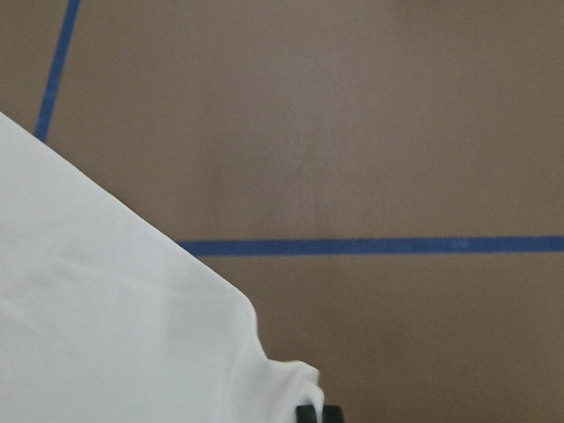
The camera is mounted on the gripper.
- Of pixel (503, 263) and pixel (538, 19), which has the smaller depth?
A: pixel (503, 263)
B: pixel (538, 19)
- A
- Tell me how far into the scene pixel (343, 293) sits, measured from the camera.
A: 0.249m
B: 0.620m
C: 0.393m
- A
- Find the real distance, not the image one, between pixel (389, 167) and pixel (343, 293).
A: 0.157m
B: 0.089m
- B
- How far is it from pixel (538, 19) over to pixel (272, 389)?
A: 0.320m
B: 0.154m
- A
